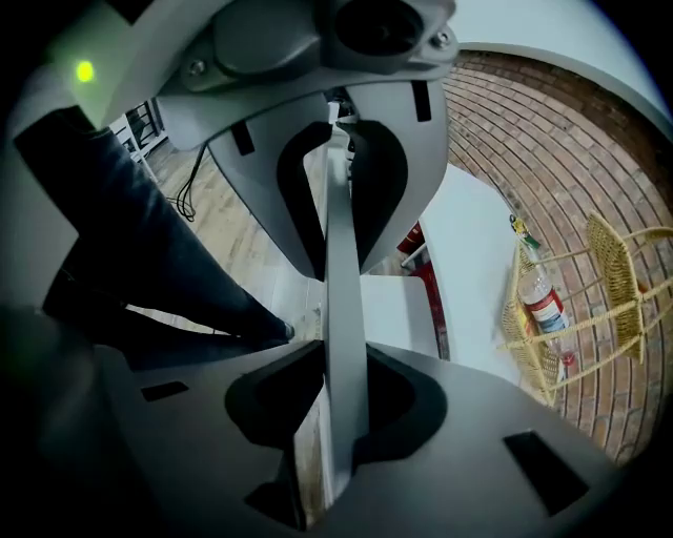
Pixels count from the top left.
The segment joining the surface at (278,202) and the surface at (220,208) has a length of 135.7 cm.
Seen from the camera, the surface at (220,208) lies at a depth of 101.6 cm.
The distance between the lens and the surface at (278,202) is 6.5 cm.
The surface at (474,360) and the surface at (209,228) are 139.9 cm apart.
The distance from the camera to the surface at (474,304) is 20.4 cm.
The camera's distance to the surface at (283,218) comes out to 7.2 cm.
As for the surface at (474,360) and the surface at (394,242), the farther away is the surface at (474,360).
